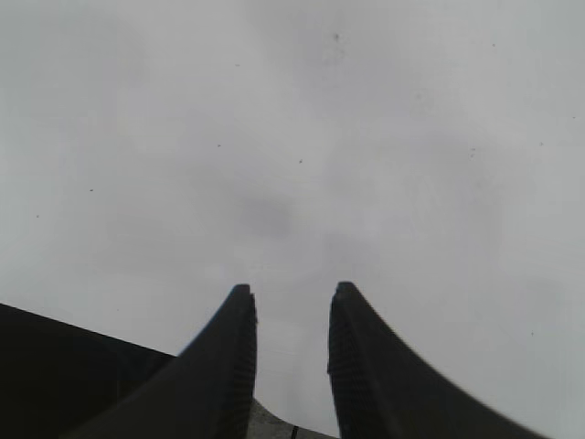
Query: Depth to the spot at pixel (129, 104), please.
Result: about 20.6 cm
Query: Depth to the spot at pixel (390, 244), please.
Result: about 22.8 cm
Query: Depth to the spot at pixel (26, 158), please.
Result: about 21.8 cm
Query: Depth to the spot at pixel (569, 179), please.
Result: about 21.0 cm
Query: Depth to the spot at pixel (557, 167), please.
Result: about 20.8 cm
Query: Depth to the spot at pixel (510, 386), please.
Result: about 25.9 cm
